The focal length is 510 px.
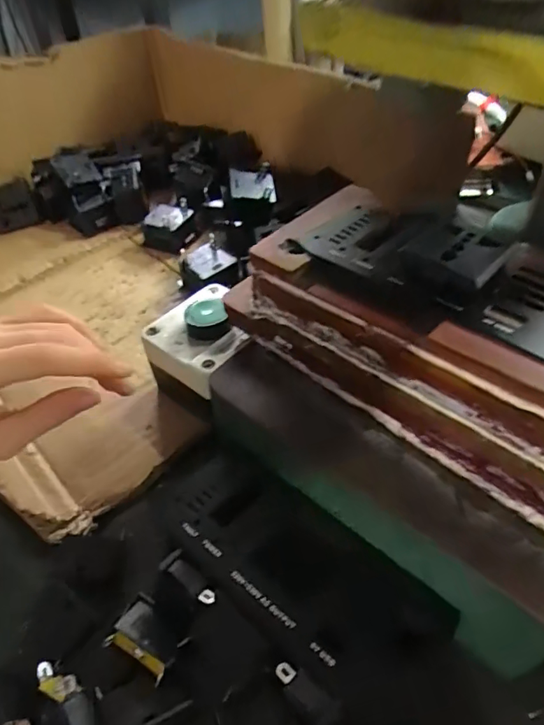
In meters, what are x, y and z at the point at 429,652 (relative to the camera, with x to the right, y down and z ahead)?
(0.068, 0.125, 0.219)

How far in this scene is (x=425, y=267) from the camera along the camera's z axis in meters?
0.231

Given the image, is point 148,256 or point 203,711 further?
point 148,256

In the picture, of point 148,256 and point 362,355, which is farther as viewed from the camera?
point 148,256

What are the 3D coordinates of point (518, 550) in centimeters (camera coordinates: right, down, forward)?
(9.7, 7.4, 20.0)

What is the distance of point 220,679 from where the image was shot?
0.718 feet

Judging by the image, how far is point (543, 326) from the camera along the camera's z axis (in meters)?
0.206

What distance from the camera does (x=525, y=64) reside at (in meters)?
0.145

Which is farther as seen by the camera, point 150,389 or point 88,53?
point 88,53

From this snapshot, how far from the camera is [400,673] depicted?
0.700 feet

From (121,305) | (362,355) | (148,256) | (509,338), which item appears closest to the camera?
(509,338)

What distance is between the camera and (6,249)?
0.459 m

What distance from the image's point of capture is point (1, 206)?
1.580 ft

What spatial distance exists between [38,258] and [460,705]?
1.404ft

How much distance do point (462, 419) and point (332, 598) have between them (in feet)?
0.319

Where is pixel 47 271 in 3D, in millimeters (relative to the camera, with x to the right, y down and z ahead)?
(-190, -77, 429)

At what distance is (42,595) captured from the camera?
0.257m

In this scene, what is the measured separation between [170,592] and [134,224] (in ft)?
1.085

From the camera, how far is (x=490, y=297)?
215 mm

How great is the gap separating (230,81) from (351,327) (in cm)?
47.9

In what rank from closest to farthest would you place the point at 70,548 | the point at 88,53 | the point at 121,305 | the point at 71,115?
the point at 70,548, the point at 121,305, the point at 88,53, the point at 71,115

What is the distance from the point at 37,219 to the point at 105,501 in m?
0.312

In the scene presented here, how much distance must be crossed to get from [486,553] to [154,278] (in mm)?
326
